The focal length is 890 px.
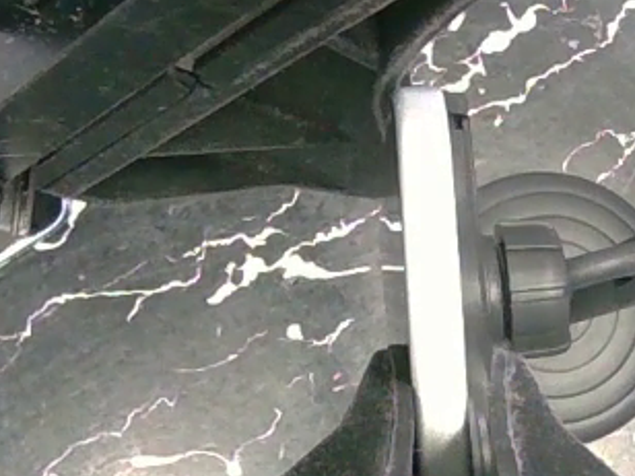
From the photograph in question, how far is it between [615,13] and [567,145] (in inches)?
2.55

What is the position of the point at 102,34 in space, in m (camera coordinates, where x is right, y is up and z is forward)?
(-0.023, 0.023, 0.104)

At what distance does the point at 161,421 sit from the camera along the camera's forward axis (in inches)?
14.23

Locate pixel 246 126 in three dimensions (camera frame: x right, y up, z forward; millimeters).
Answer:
(-11, 19, 155)

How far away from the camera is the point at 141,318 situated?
36.8 cm

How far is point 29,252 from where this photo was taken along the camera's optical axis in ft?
1.229

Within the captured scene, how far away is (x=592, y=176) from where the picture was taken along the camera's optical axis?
36.9 cm

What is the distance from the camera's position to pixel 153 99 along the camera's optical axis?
0.126 metres

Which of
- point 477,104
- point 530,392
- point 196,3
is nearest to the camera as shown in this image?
point 196,3

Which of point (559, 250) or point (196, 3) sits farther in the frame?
point (559, 250)

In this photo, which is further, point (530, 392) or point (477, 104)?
point (477, 104)

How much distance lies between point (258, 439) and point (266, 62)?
0.866 ft

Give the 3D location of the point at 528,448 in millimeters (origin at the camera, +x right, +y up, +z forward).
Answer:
(24, -24, 98)

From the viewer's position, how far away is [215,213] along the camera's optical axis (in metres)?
0.373

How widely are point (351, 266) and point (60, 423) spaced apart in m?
0.127

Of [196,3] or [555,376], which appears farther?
[555,376]

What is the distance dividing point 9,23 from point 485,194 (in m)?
0.272

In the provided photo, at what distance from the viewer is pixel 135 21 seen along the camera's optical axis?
10.2cm

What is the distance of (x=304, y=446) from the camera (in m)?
0.357

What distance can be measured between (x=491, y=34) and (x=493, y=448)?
302 millimetres

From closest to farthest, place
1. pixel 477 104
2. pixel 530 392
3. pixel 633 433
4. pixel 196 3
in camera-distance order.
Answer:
pixel 196 3
pixel 530 392
pixel 633 433
pixel 477 104

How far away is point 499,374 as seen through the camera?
0.129 metres

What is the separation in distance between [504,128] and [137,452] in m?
0.197
